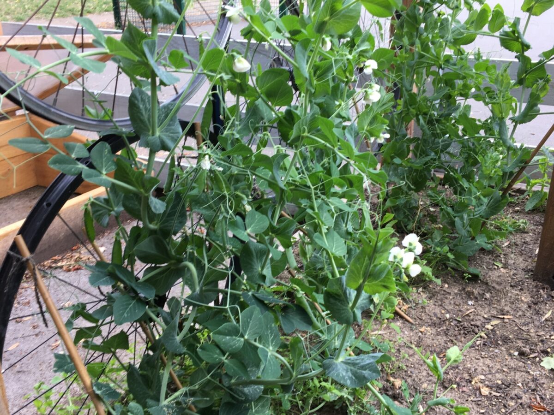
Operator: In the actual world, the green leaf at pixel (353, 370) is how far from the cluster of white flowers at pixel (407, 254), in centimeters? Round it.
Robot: 17 cm
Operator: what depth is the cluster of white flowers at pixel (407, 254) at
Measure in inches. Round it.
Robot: 39 in
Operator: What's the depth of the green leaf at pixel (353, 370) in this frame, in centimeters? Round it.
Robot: 96 cm
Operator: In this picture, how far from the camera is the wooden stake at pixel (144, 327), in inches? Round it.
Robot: 43 in
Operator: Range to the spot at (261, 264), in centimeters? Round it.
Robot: 103 cm
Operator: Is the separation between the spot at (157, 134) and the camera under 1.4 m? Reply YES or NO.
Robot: YES
